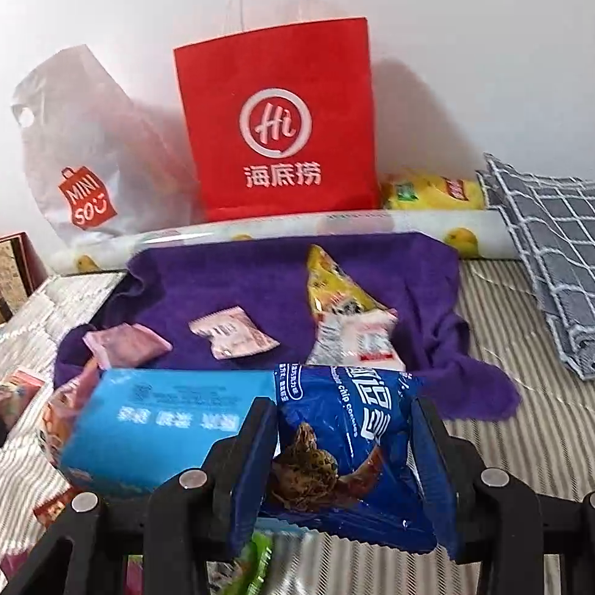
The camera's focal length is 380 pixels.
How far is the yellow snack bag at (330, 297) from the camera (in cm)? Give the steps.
True size ≈ 4.4 cm
Edge pixels: (313, 316), (349, 277)
Apparent size = √((349 - 313)² + (316 - 277)²) = 53 px
Distance from the camera = focal length × true size / apparent size = 380 × 4.4 / 53 = 31.5 cm
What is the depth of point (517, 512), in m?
0.064
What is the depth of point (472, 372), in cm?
24.3
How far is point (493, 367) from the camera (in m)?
0.254
